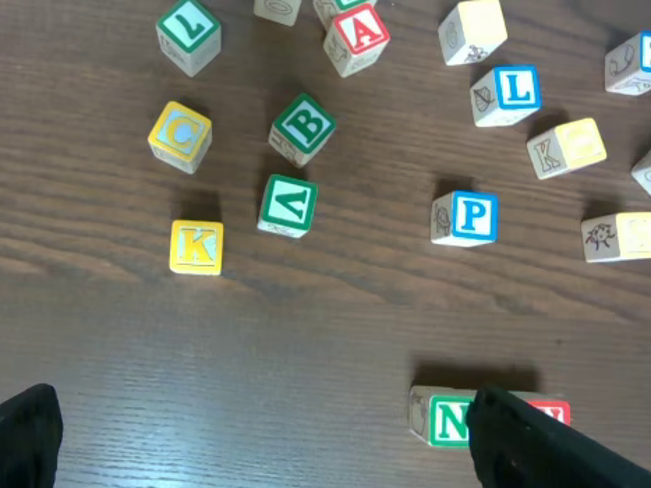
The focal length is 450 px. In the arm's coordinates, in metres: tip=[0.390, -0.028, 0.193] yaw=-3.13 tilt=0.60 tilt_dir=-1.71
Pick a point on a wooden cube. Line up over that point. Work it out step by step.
Wooden cube: at (473, 34)
Spot straight below the gripper: (225, 346)
Gap right in the image ≈ 0.158 m
Gap up in the image ≈ 0.207 m
Image right, in the arm's axes = (cos(yaw), sin(yaw)) = (cos(-3.13), sin(-3.13)) = (-1.000, -0.012)
Image up, in the arm's axes = (-sin(yaw), cos(yaw)) = (0.012, -1.000)
Move = gap right × image right + gap up × image up = 0.158 × (-1.000, -0.012) + 0.207 × (0.012, -1.000) = (-0.156, -0.209) m
Target = tip + move = (0.390, -0.028) + (-0.156, -0.209) = (0.234, -0.237) m
Distance to move = √((-0.156)² + (-0.209)²) = 0.261 m
Lined up before moving (within 0.02 m)? 0.261 ≥ 0.02, so no
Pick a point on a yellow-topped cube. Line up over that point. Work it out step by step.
Yellow-topped cube: at (181, 131)
Spot straight below the gripper: (225, 346)
Gap right in the image ≈ -0.031 m
Gap up in the image ≈ 0.129 m
Image right, in the arm's axes = (cos(yaw), sin(yaw)) = (cos(-3.13), sin(-3.13)) = (-1.000, -0.012)
Image up, in the arm's axes = (-sin(yaw), cos(yaw)) = (0.012, -1.000)
Move = gap right × image right + gap up × image up = -0.031 × (-1.000, -0.012) + 0.129 × (0.012, -1.000) = (0.033, -0.129) m
Target = tip + move = (0.390, -0.028) + (0.033, -0.129) = (0.423, -0.157) m
Distance to move = √(0.033² + (-0.129)²) = 0.133 m
Lined up before moving (within 0.02 m)? 0.133 ≥ 0.02, so no
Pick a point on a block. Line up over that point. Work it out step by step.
Block: at (643, 67)
Spot straight below the gripper: (225, 346)
Gap right in the image ≈ 0.280 m
Gap up in the image ≈ 0.192 m
Image right, in the arm's axes = (cos(yaw), sin(yaw)) = (cos(-3.13), sin(-3.13)) = (-1.000, -0.012)
Image up, in the arm's axes = (-sin(yaw), cos(yaw)) = (0.012, -1.000)
Move = gap right × image right + gap up × image up = 0.280 × (-1.000, -0.012) + 0.192 × (0.012, -1.000) = (-0.278, -0.195) m
Target = tip + move = (0.390, -0.028) + (-0.278, -0.195) = (0.112, -0.223) m
Distance to move = √((-0.278)² + (-0.195)²) = 0.340 m
Lined up before moving (within 0.02 m)? 0.340 ≥ 0.02, so no
